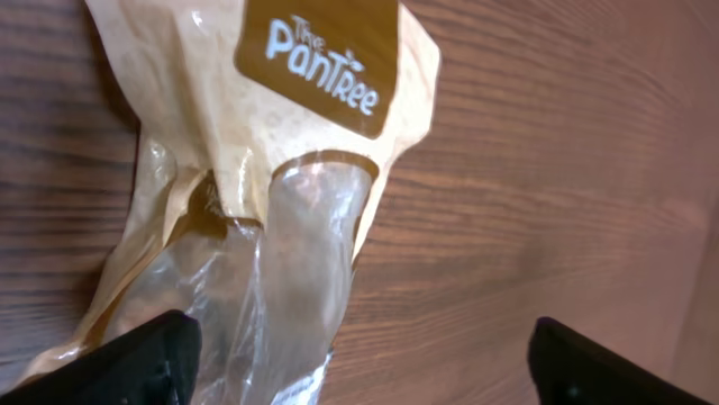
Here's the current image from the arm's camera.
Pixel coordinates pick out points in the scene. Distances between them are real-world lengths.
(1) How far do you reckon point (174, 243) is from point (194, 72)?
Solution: 2.2 inches.
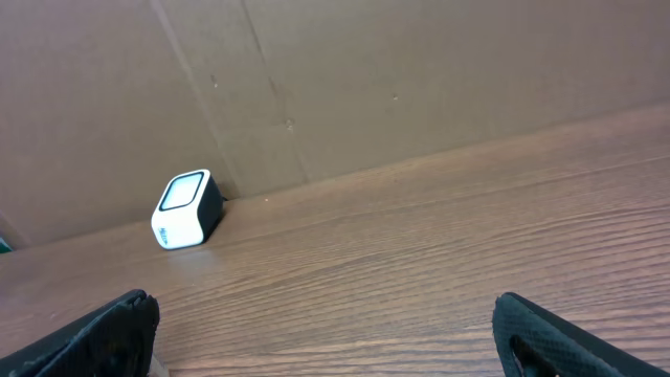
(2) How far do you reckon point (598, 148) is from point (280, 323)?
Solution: 19.0 inches.
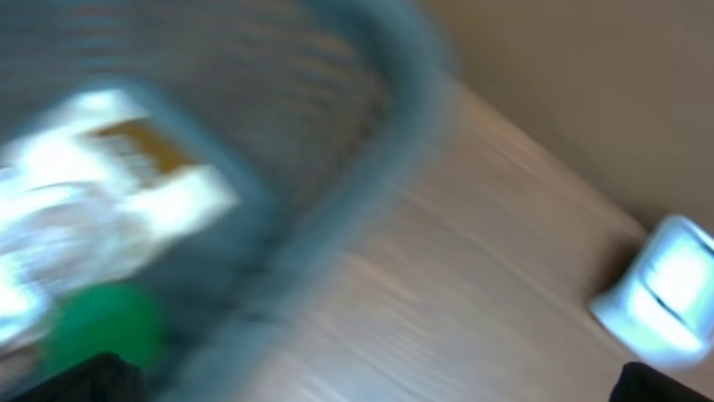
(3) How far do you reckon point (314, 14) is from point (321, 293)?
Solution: 10.8 inches.
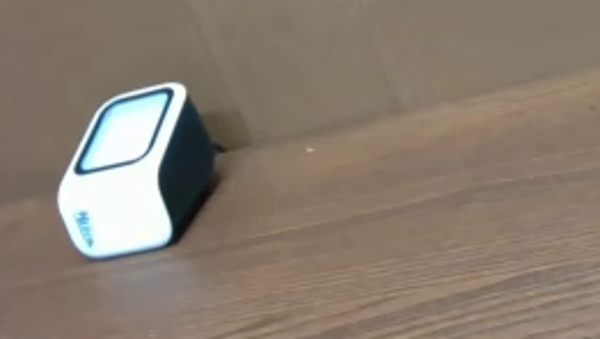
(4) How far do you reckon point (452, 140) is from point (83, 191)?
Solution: 11.0 inches.
